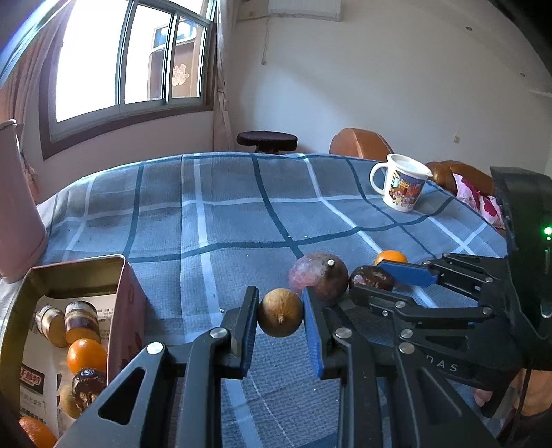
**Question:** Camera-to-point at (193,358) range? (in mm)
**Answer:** 61 mm

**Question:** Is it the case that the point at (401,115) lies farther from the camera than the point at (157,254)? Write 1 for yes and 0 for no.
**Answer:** 1

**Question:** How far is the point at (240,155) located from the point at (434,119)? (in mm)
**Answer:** 2727 mm

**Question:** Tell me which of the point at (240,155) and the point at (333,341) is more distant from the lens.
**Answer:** the point at (240,155)

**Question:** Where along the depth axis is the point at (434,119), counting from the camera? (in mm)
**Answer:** 1748 mm

